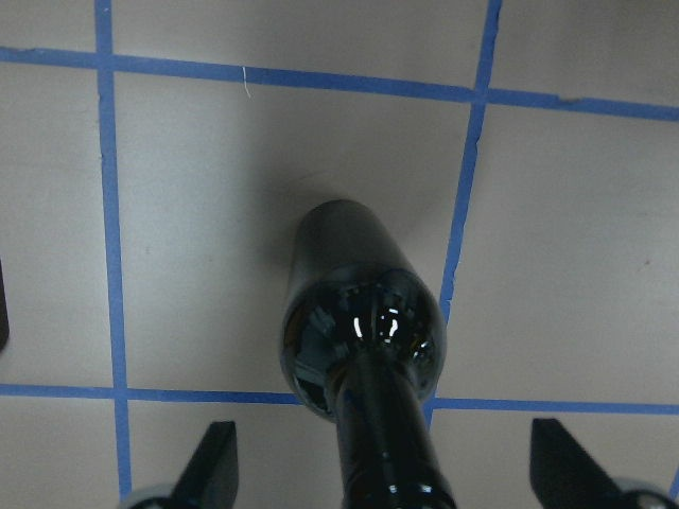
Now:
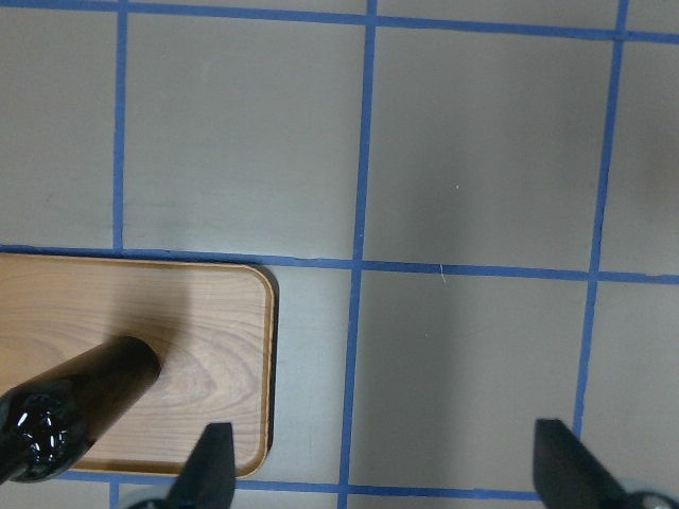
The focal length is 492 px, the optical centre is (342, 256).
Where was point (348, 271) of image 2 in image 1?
[91, 73]
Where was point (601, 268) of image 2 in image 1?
[492, 84]
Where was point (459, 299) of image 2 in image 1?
[275, 125]
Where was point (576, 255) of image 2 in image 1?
[457, 59]
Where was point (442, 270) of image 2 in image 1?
[246, 77]
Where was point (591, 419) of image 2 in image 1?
[463, 304]
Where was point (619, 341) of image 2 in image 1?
[510, 198]
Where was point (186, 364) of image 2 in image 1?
out of view
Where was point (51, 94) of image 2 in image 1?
out of view
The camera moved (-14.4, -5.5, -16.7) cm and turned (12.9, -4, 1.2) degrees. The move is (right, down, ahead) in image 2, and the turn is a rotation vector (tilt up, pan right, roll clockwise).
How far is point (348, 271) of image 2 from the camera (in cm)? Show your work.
In image 1: (91, 73)
Lens distortion: small
Without the rotation = (91, 73) rotated by (-12.9, 4, -1.2) degrees = (142, 199)
Parallax in x = 142 − 348 = -206 px
Pixels from centre = 142 − 342 = -200 px
Depth = (focal length × move right − pixels from centre × move ahead) / parallax = (492 × (-14.4) − (-200) × (-16.7)) / (-206) = (-7084.8 − 3340) / (-206) = -10424.8 / (-206) = 50.6 cm
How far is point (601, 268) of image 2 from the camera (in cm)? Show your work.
In image 1: (492, 84)
Lens distortion: small
Without the rotation = (492, 84) rotated by (-12.9, 4, -1.2) degrees = (519, 195)
Parallax in x = 519 − 601 = -82 px
Pixels from centre = 519 − 342 = 177 px
Depth = (focal length × move right − pixels from centre × move ahead) / parallax = (492 × (-14.4) − 177 × (-16.7)) / (-82) = (-7084.8 − (-2955.9)) / (-82) = -4128.9 / (-82) = 50.4 cm
